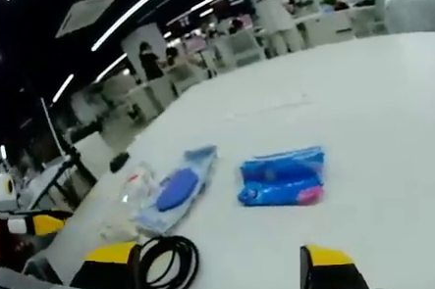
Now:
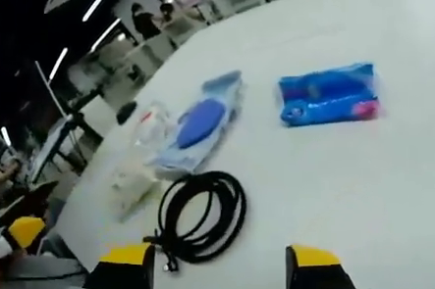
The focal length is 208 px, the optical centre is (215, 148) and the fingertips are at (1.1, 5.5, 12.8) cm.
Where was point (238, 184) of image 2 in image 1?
[195, 249]
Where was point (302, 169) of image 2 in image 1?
[246, 244]
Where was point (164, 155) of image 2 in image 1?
[145, 213]
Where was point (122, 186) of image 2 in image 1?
[108, 236]
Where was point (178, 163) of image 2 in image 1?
[154, 224]
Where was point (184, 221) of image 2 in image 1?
[152, 272]
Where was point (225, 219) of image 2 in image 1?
[182, 274]
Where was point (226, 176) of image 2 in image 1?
[186, 241]
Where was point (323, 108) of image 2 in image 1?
[274, 192]
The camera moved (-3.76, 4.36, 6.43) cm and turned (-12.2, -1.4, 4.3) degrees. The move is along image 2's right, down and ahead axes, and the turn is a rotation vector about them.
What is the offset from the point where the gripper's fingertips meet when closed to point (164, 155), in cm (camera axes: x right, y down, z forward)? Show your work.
In image 1: (145, 213)
Lens distortion: too large to triangulate
Estimated depth ≈ 33.4 cm
Right of the camera ≈ -8.3 cm
Down from the camera ≈ 1.0 cm
From the fingertips = (right, down, depth) - fingertips = (-8.3, 1.0, 33.4) - (1.1, 5.5, 12.8) = (-9.4, -4.5, 20.6) cm
Would the fingertips close on that exact spot? no
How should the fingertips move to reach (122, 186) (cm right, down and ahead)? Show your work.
In image 1: (108, 236)
Lens distortion: too large to triangulate
Estimated depth ≈ 27.3 cm
Right of the camera ≈ -13.3 cm
Down from the camera ≈ 5.4 cm
From the fingertips = (right, down, depth) - fingertips = (-13.3, 5.4, 27.3) - (1.1, 5.5, 12.8) = (-14.4, -0.1, 14.5) cm
Would the fingertips close on that exact spot? no
